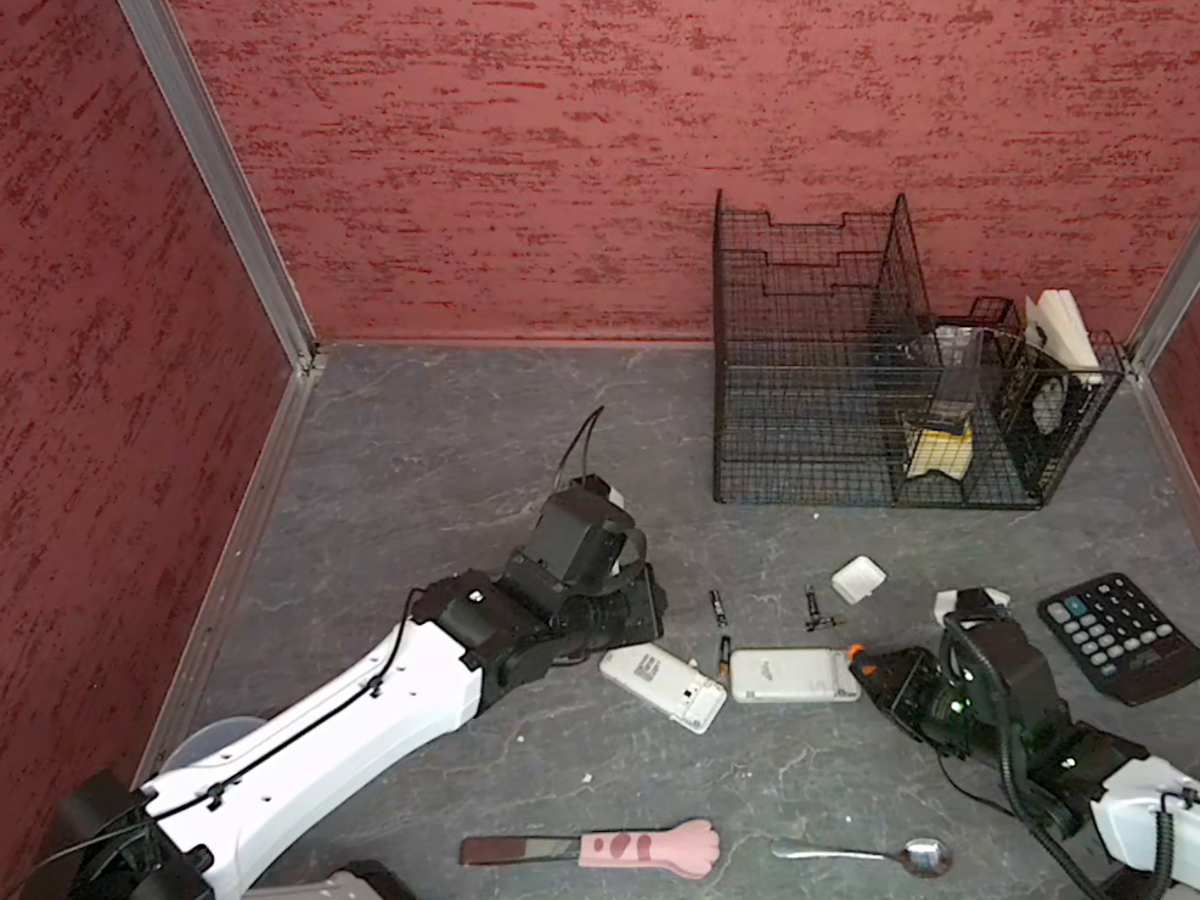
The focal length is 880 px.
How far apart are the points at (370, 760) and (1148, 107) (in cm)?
102.2
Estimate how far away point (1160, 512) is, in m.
1.073
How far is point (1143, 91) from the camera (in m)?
0.979
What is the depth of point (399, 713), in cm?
50.8
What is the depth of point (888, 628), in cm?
96.9
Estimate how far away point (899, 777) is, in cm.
86.6
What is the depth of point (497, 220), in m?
1.114
